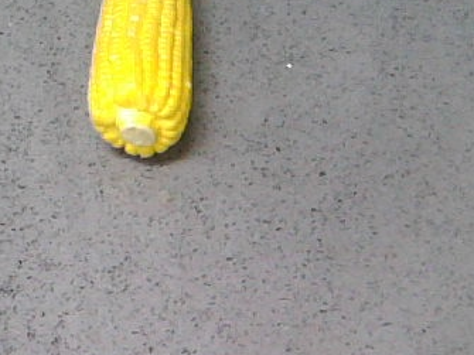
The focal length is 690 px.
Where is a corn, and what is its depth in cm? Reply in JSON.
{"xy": [139, 85], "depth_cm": 33.0}
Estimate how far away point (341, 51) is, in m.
0.411
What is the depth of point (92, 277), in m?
0.324
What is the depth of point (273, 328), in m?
0.312
